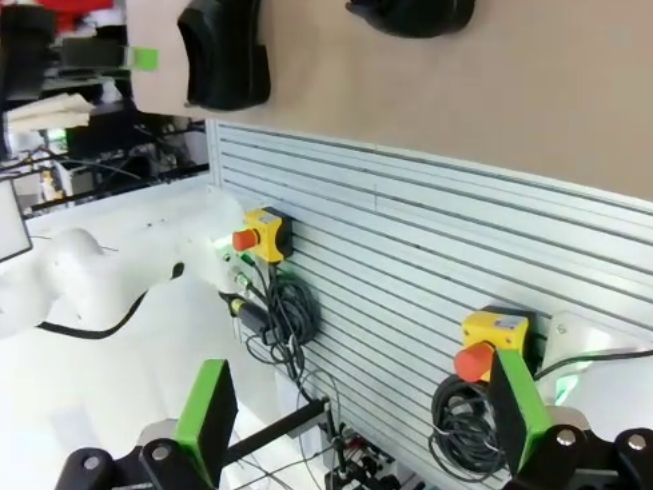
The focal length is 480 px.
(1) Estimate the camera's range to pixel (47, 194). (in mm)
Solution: I'd estimate 3228 millimetres.
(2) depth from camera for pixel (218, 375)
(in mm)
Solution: Its depth is about 132 millimetres.
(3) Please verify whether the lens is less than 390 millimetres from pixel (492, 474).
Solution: No
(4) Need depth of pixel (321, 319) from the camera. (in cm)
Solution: 90.0 centimetres.
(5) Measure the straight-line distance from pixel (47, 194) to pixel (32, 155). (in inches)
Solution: Around 22.4 inches.
